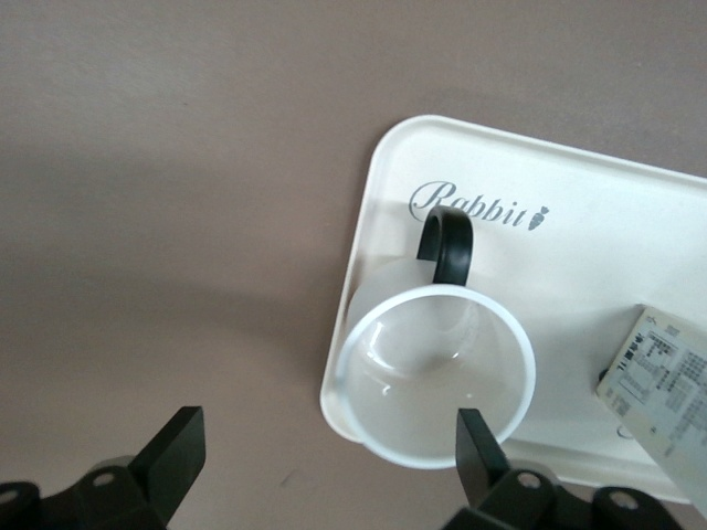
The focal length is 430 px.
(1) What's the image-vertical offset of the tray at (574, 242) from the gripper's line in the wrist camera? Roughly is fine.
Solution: Up: 7 cm
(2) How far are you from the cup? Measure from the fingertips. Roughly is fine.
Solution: About 14 cm
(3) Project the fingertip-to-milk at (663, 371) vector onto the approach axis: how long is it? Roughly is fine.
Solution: About 9 cm
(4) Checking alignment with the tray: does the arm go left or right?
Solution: Right
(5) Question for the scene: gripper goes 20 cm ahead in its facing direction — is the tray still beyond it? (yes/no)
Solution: No
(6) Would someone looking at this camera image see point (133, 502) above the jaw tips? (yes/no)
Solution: No
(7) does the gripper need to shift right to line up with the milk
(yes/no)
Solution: Yes
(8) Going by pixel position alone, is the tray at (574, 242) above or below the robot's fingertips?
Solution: Above
